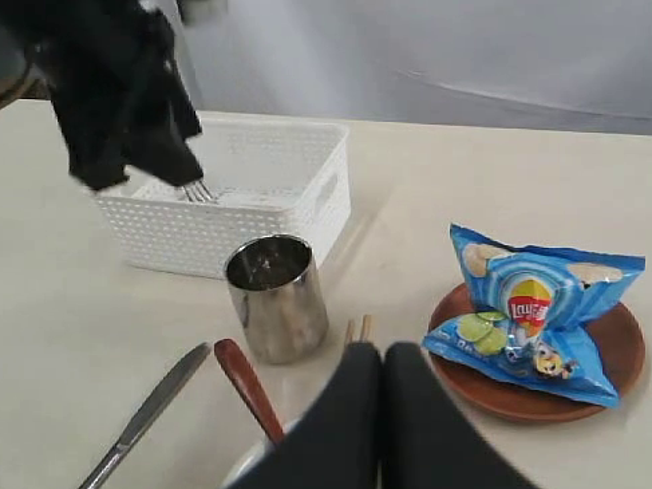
depth of the point at (x=56, y=263)
Use mm. Reply in plain English.
About 681 millimetres.
the depth at the point at (x=410, y=34) in mm? Reply in plain English.
Roughly 1007 millimetres from the viewpoint.
Does the point at (x=449, y=209) lie farther from the camera than the point at (x=321, y=106)? True or false?
False.
